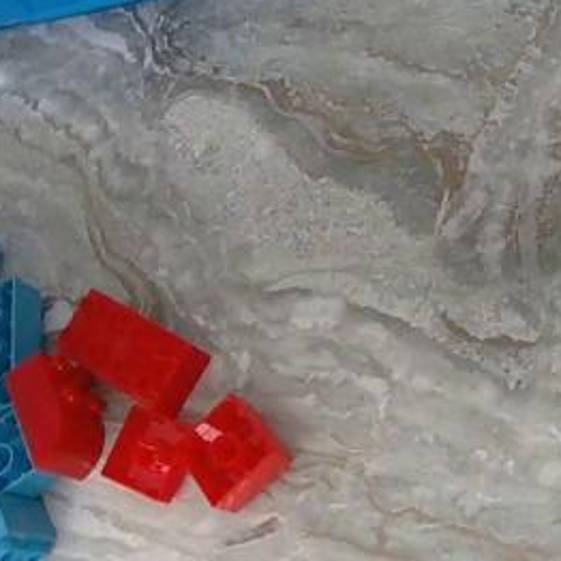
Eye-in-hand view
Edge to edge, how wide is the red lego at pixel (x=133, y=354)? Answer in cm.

3.1 centimetres

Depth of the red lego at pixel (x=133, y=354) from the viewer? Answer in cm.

35.6 centimetres

